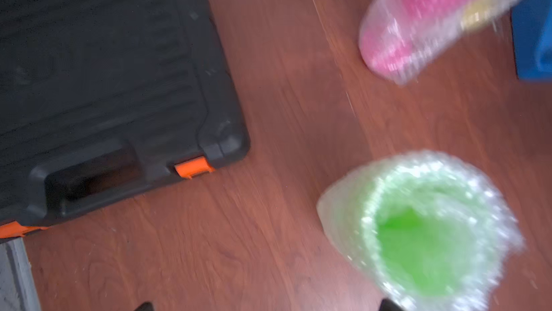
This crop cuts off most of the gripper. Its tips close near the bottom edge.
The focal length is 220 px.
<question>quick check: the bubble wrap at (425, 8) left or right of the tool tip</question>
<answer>Right.</answer>
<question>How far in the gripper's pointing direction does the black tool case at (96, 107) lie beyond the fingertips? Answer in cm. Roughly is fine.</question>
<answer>21 centimeters.</answer>
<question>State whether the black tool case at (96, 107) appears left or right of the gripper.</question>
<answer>Left.</answer>
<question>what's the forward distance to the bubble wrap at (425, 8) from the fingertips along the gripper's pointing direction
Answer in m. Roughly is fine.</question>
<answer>0.21 meters.</answer>
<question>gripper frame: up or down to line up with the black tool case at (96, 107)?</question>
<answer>Up.</answer>
